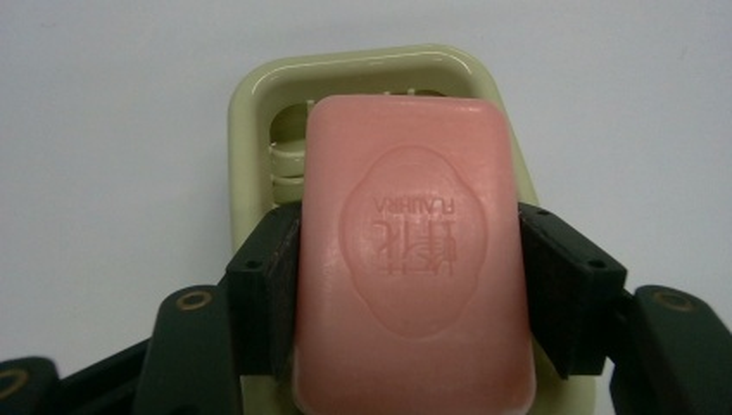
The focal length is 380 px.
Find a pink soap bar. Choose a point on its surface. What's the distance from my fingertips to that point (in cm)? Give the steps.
Where the fingertips would meet: at (400, 229), depth ≈ 11.2 cm
Pink soap bar: at (413, 336), depth ≈ 6.8 cm
Ahead = object depth - fingertip depth = 6.8 - 11.2 = -4.4 cm
Right of the fingertips ≈ -0.2 cm
Down from the fingertips ≈ 1.7 cm
Straight-line distance = √(ahead² + right² + down²) = √((-4.4)² + (-0.2)² + 1.7²) = 4.7 cm
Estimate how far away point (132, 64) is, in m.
0.155
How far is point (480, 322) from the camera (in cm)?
6.9
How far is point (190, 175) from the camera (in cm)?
13.9
